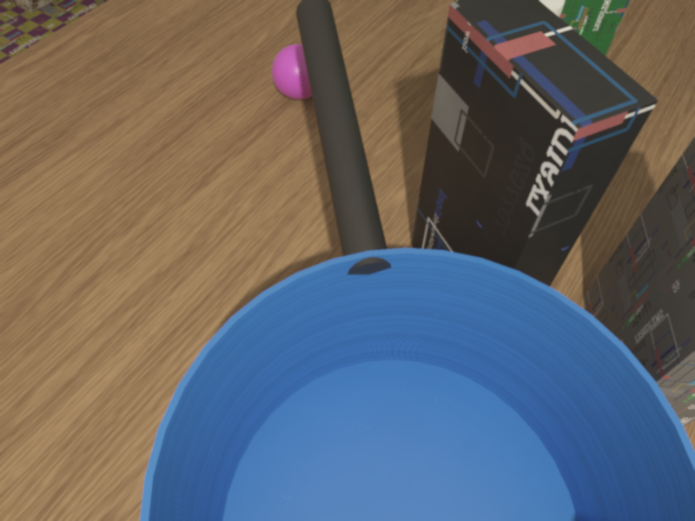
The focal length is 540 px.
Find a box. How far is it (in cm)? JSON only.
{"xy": [521, 136], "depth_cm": 22.8}
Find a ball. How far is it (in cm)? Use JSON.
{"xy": [291, 73], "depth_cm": 45.1}
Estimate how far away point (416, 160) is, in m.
0.44
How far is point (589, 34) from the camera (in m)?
0.39
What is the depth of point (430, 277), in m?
0.26
